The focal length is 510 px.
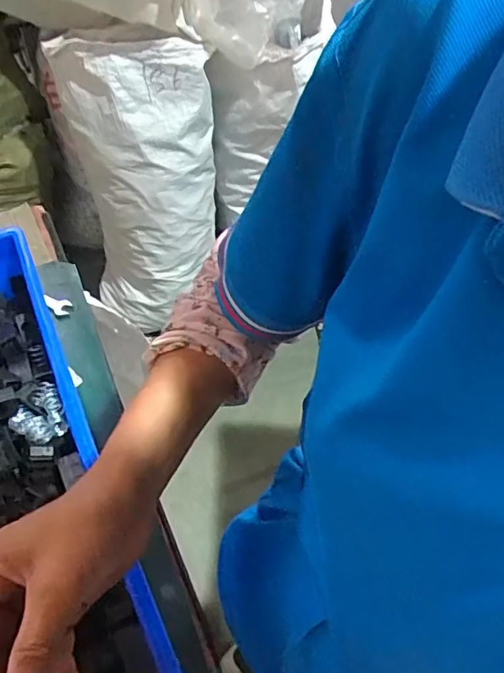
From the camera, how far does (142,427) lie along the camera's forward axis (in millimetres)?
316

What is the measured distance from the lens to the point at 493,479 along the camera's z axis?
0.178 m

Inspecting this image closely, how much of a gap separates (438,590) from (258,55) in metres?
1.198

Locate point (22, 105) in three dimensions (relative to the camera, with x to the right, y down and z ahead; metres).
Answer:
(-0.530, -0.531, 1.178)

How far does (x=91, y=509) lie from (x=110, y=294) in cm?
127.3

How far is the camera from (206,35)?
1.071 m

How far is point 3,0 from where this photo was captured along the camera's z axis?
896mm

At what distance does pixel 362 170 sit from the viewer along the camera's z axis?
8.58 inches

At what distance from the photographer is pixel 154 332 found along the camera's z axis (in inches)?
64.02

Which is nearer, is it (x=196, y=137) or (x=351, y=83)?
(x=351, y=83)

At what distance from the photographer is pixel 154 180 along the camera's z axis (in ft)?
4.068

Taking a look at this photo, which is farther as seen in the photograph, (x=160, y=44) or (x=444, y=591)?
(x=160, y=44)

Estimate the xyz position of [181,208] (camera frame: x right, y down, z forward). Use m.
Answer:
(-0.189, -0.342, 1.367)

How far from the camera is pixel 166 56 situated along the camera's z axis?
1.029 metres

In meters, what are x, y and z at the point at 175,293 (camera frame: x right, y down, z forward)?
(-0.228, -0.128, 1.519)

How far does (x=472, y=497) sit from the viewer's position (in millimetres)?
185

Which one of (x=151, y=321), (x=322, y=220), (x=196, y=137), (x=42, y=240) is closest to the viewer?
(x=322, y=220)

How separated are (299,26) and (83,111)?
59.7cm

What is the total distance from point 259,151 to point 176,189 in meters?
0.322

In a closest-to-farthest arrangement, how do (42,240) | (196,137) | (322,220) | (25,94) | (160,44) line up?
(322,220) < (42,240) < (160,44) < (25,94) < (196,137)

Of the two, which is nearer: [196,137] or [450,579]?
[450,579]

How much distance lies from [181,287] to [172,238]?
182mm

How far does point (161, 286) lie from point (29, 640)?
126.5 centimetres
